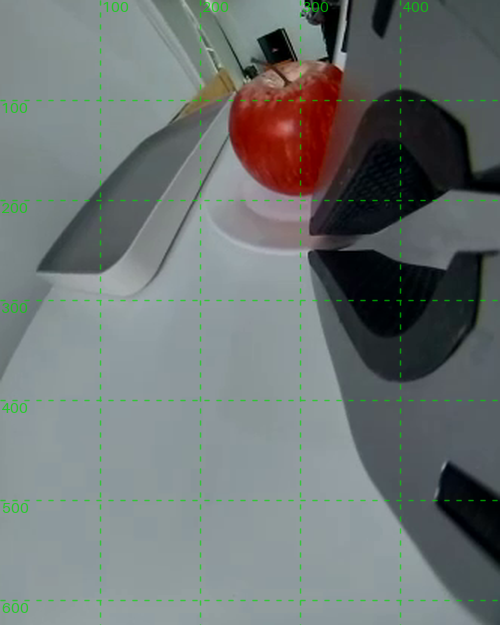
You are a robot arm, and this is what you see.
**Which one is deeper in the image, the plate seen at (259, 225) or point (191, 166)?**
point (191, 166)

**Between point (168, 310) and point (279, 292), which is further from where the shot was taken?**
point (168, 310)

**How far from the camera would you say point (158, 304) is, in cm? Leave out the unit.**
16.2

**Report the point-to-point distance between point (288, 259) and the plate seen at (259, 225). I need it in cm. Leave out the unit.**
3.1

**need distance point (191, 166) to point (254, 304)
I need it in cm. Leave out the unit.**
16.6

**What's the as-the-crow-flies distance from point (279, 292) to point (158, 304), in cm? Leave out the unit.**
9.2

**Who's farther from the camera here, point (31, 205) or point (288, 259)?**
point (31, 205)

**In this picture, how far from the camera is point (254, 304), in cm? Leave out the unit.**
13.3

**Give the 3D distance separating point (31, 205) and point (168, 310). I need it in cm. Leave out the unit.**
47.0

